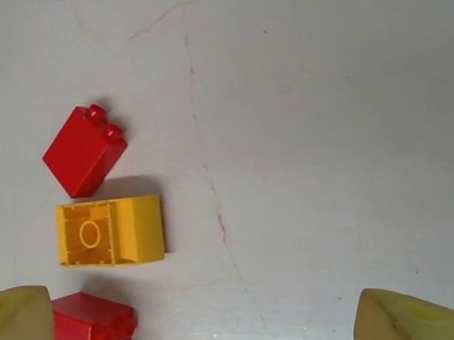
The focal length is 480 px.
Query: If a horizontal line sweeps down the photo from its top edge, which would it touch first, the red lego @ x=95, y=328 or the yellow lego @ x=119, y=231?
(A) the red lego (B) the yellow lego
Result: B
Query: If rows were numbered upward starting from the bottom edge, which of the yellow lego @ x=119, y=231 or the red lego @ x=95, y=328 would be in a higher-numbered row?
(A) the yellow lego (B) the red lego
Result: A
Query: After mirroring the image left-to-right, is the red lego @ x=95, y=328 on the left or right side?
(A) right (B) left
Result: A
